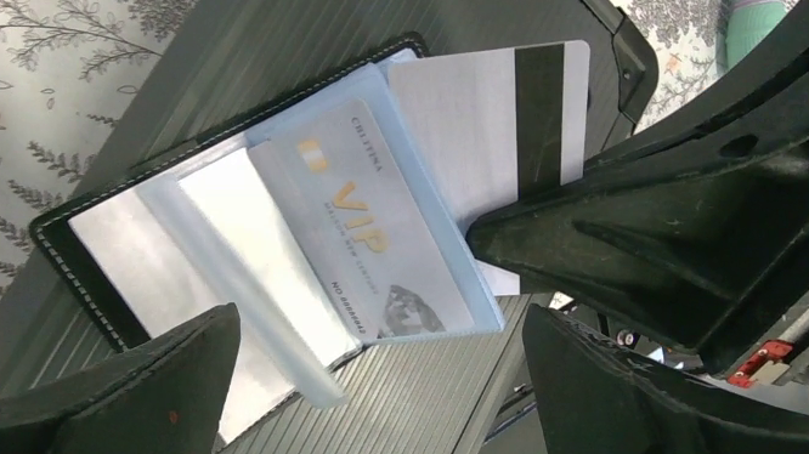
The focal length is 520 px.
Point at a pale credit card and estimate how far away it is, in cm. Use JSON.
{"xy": [327, 165], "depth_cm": 16.9}
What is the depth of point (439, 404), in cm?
23.7
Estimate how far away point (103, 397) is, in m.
0.08
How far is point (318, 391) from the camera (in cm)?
18.7
